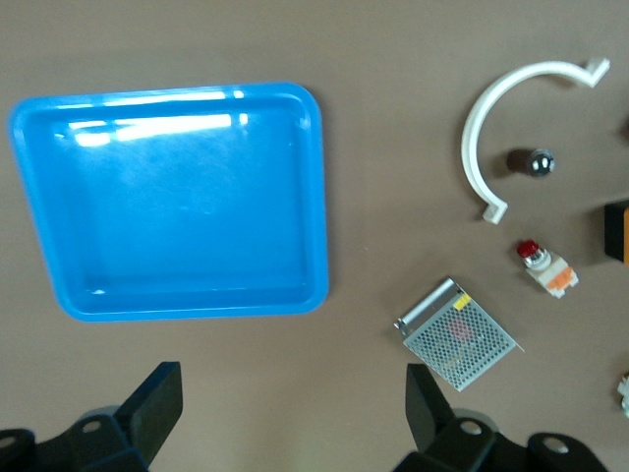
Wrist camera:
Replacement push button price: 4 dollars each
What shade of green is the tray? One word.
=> Blue
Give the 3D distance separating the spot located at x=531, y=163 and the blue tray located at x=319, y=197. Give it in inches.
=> 9.0 in
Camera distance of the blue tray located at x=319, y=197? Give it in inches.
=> 16.8 in
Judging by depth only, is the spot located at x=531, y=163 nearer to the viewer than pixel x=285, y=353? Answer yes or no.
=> yes
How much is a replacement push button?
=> A replacement push button costs 4 dollars.
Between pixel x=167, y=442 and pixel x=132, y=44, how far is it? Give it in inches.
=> 21.2 in
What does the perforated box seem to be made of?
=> Silver metal
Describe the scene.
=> An empty, shiny tray lies on a plain brownish surface, with several small parts to its right. These include a curved white piece, a dark cylinder with a shiny end, a small part with a red cap and a perforated box. Black gripper fingers show along the bottom edge.
